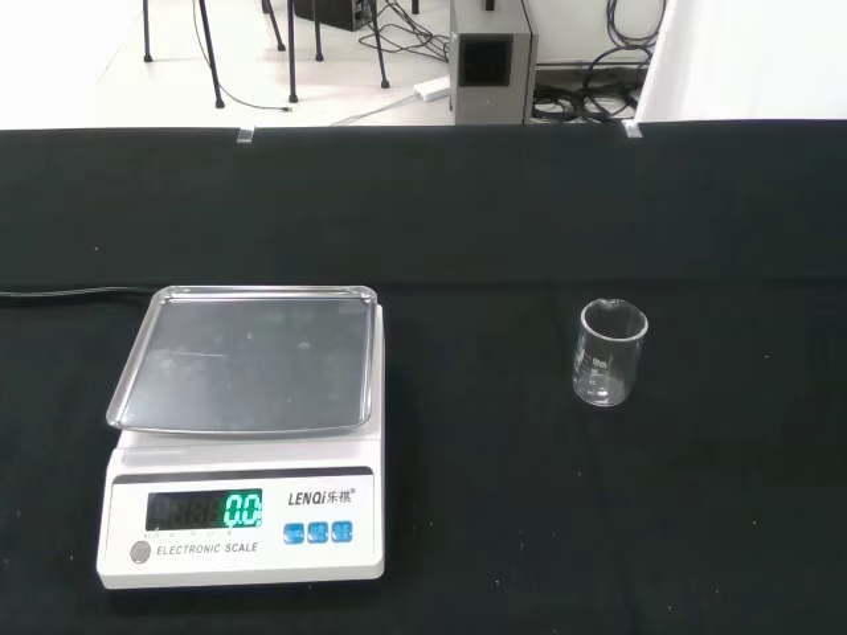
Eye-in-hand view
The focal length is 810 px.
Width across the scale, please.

18.6 cm

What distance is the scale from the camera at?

57.1 cm

